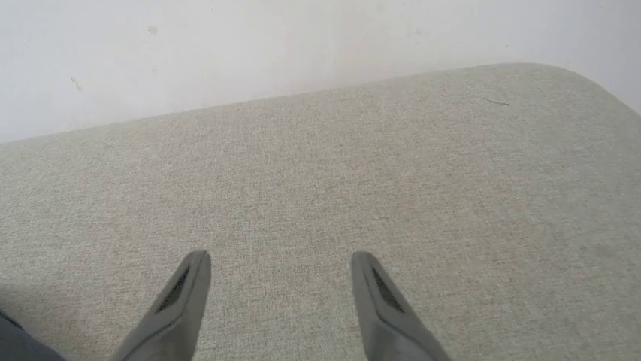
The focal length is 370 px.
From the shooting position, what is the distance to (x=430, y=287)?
0.641ft

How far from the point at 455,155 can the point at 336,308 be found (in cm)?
15.4

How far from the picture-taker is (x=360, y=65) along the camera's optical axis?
1.648ft

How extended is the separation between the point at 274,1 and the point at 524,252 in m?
0.37

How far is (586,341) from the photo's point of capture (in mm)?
176

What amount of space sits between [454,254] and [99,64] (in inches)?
18.17

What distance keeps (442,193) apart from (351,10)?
0.964 feet

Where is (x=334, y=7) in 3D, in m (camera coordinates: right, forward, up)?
(0.015, 0.449, 0.198)

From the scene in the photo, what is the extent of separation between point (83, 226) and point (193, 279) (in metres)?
0.20

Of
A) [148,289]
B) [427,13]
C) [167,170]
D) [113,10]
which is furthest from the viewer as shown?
[427,13]

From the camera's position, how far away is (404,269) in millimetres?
204

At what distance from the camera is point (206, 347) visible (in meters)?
0.17

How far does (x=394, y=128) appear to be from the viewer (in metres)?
0.31

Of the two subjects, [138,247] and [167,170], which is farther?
[167,170]

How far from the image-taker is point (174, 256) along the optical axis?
0.702ft

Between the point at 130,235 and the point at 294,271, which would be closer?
the point at 294,271

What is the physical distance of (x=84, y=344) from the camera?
172 mm

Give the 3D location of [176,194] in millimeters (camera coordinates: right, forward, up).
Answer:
(-104, 258, -10)

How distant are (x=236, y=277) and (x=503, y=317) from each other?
0.14 metres

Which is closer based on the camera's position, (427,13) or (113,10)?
(113,10)

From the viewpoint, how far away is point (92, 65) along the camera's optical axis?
44.6 cm

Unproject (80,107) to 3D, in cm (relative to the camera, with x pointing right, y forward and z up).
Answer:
(-32.6, 47.8, 10.1)

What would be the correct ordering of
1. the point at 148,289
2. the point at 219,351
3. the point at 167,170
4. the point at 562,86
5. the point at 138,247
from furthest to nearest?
1. the point at 562,86
2. the point at 167,170
3. the point at 138,247
4. the point at 148,289
5. the point at 219,351
